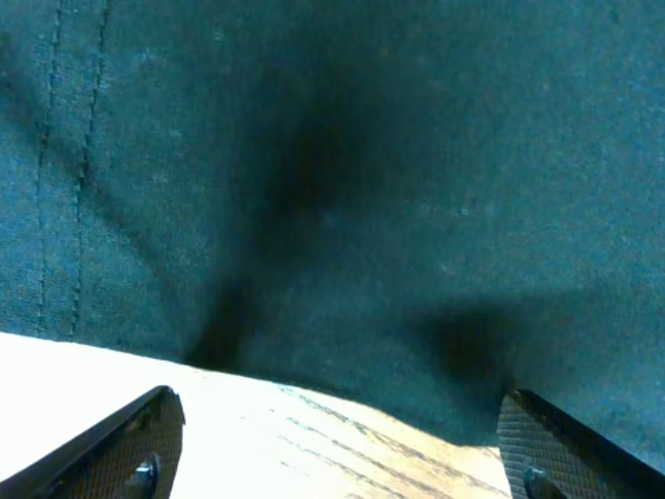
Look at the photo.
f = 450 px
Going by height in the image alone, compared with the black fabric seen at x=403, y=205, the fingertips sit lower.
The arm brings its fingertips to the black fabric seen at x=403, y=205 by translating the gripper 1.2 centimeters to the right, 4.3 centimeters up and 0.9 centimeters forward.
